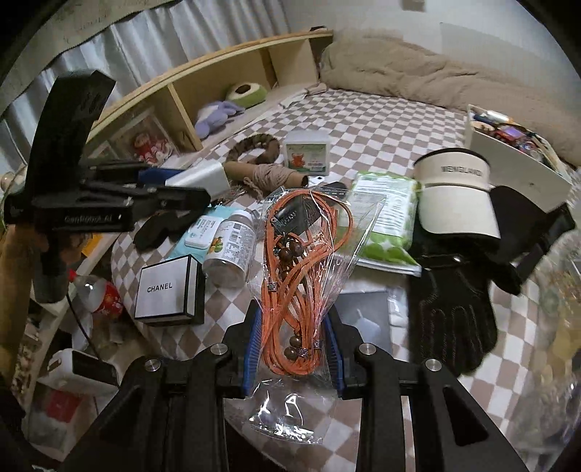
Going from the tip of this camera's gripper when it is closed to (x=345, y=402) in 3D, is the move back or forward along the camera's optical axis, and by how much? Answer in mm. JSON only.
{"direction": "forward", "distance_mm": 75}

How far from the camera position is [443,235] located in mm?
262

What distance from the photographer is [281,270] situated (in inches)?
4.45

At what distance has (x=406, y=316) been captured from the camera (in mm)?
247

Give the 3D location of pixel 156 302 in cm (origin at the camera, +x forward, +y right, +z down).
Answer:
(27.7, -19.8, 7.7)

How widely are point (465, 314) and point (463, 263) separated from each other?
0.078m

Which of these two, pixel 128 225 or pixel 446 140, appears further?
pixel 446 140

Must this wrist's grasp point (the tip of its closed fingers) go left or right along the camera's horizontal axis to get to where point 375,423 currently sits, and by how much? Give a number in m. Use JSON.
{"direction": "right", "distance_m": 0.022}

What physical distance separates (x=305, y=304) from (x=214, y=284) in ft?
0.881

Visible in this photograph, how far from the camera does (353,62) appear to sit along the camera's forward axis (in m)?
0.681

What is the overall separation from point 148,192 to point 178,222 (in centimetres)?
30.6

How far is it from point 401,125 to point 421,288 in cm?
55.2

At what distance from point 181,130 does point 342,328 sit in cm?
69.3

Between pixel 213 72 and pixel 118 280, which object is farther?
pixel 213 72

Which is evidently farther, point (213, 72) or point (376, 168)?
point (213, 72)

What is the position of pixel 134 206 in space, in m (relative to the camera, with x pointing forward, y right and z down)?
(0.106, -0.093, -0.026)

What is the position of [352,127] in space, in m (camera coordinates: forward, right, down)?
(0.575, 0.178, -0.363)

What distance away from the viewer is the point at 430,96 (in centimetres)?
59.9

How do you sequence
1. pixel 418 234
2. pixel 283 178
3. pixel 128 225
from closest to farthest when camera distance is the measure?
pixel 128 225
pixel 418 234
pixel 283 178

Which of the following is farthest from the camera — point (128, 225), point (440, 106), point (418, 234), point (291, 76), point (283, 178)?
point (291, 76)

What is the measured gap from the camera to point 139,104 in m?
0.422

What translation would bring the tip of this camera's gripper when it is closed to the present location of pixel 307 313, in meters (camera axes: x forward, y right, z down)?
(-0.024, 0.006, -0.006)

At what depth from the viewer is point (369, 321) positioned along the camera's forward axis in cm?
21.7

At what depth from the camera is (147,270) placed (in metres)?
0.316

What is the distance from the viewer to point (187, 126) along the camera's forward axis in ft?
1.717

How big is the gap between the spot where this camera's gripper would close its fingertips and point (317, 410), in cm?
16.4

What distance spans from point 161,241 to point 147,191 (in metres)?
0.343
